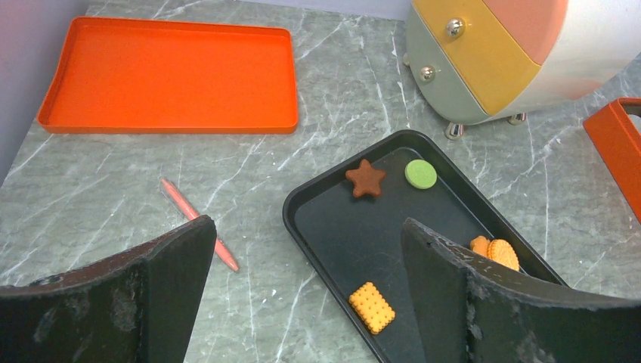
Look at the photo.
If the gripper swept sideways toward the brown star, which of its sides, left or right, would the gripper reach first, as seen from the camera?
left
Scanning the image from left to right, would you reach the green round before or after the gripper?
after
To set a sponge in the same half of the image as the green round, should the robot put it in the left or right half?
right
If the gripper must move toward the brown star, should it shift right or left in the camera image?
right
